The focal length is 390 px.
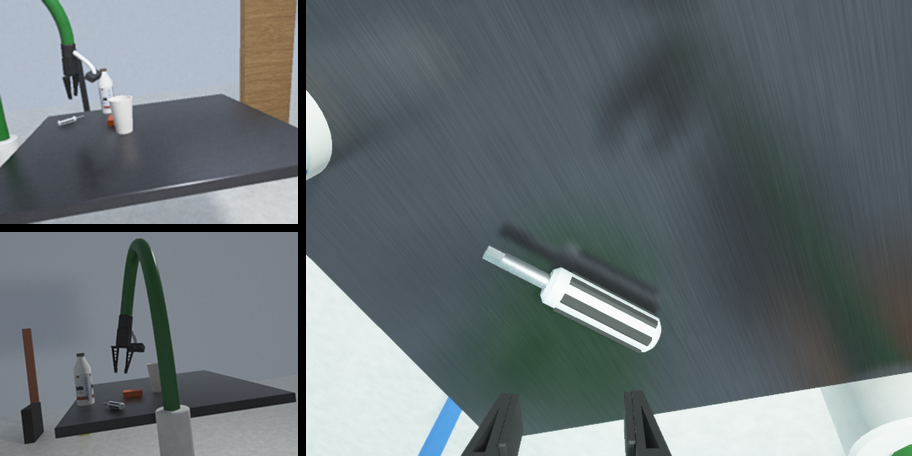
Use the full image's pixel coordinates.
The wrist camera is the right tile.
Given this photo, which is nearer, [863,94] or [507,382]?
[863,94]

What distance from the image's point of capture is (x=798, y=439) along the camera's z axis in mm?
1682

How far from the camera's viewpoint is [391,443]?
2.137 metres

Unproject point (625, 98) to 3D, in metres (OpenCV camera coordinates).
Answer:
(0.007, -0.057, 0.172)

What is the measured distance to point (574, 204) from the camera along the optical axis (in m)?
0.204

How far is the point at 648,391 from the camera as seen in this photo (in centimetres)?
27.9

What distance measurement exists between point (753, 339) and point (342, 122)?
0.843 ft

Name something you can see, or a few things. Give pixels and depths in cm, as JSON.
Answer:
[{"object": "screwdriver", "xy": [586, 302], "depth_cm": 21.3}]

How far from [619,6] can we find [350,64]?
126 mm

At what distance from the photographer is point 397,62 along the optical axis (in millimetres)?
176

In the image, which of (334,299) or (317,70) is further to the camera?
(334,299)

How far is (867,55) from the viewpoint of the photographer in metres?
0.153

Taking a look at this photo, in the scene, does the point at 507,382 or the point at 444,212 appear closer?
the point at 444,212

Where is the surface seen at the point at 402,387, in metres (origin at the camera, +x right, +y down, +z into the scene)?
(-0.970, 0.745, 1.834)

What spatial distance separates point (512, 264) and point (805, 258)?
0.155 m

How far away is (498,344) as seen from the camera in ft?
0.891

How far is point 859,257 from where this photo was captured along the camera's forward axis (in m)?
0.201

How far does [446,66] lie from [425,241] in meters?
0.103
